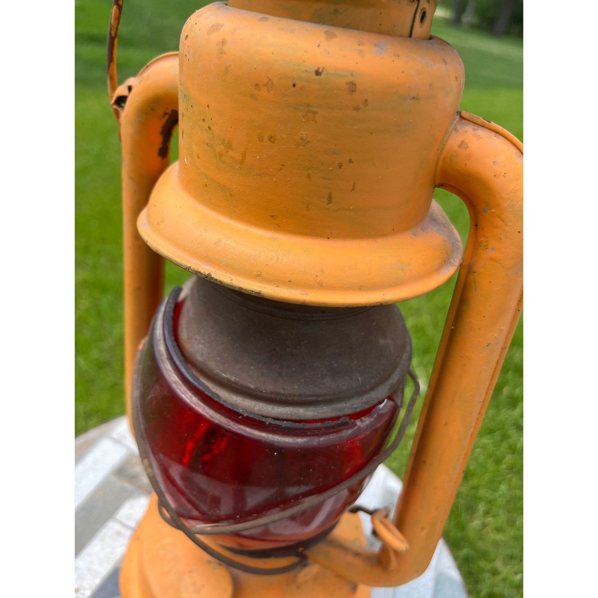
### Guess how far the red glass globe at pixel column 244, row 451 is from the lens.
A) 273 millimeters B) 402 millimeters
A

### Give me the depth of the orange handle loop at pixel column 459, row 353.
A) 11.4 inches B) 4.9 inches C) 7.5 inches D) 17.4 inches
A

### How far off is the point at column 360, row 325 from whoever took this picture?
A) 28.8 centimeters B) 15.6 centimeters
A

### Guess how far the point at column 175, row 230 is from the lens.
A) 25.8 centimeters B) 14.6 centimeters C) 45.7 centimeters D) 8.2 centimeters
A

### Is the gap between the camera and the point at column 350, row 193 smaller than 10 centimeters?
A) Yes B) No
B

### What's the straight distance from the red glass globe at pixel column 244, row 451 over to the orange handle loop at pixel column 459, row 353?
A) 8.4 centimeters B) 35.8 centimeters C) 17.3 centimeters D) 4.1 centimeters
A

